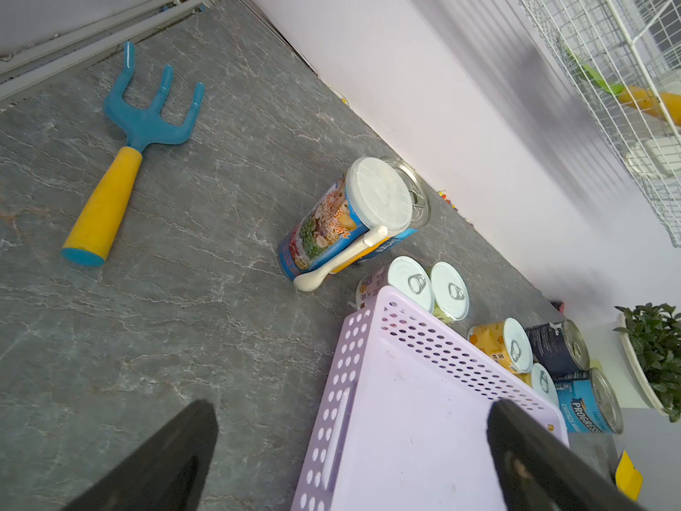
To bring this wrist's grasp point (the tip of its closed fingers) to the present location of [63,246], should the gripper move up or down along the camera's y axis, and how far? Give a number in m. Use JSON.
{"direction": "up", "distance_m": 0.055}

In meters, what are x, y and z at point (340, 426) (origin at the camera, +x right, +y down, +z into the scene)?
(0.000, 0.129, 0.233)

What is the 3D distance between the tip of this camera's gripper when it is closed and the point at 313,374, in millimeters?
213

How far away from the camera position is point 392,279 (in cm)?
32.5

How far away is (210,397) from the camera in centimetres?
24.0

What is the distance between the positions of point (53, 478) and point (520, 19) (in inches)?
25.75

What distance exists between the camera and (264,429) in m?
0.253

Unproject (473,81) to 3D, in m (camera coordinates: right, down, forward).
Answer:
(0.218, -0.267, 0.460)

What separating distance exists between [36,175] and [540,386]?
2.037 ft

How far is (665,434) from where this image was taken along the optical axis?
1.978ft

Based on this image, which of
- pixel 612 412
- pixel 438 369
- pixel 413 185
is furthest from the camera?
pixel 612 412

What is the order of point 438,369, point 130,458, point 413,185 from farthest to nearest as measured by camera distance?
1. point 438,369
2. point 413,185
3. point 130,458

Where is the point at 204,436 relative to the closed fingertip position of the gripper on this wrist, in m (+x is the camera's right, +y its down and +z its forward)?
(-0.049, 0.009, 0.004)

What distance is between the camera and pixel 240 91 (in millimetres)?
376

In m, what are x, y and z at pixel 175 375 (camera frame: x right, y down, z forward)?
(-0.130, 0.089, 0.232)

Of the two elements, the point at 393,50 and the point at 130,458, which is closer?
the point at 130,458

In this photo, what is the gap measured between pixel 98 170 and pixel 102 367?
0.155 metres

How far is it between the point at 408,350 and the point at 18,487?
0.335 metres

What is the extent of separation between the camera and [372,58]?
0.474 m

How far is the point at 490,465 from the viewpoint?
39.1 centimetres

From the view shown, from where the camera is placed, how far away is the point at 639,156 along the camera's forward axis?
339 mm

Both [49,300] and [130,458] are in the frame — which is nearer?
[130,458]

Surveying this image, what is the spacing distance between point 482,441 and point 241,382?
34.5cm

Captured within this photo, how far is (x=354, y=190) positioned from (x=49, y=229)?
0.231 m

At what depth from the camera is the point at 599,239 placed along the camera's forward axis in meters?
0.593

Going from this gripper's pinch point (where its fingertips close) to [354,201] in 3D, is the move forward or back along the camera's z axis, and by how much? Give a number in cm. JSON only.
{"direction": "forward", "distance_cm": 12.1}

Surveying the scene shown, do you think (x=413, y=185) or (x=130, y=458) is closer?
(x=130, y=458)
